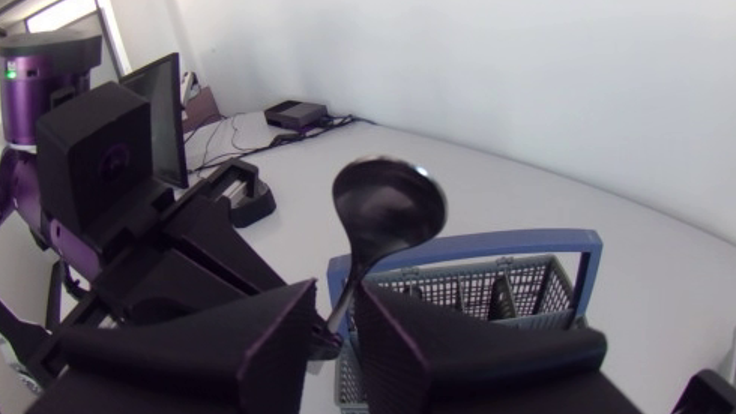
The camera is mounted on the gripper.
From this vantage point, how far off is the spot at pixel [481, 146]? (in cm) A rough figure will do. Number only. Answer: 78
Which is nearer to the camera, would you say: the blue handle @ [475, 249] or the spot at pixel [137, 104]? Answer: spot at pixel [137, 104]
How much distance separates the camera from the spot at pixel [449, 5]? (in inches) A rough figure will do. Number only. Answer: 25
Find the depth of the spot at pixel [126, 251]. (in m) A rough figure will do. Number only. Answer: 0.11
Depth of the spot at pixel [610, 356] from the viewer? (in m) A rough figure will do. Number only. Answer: 0.31
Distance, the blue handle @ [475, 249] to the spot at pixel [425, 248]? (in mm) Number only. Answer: 33
